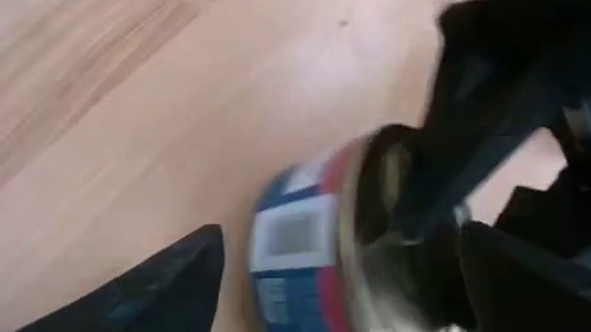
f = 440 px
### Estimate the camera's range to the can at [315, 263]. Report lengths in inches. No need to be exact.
~5 inches

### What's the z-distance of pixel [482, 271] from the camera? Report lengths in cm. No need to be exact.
~9 centimeters

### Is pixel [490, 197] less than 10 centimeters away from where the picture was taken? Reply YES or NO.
NO

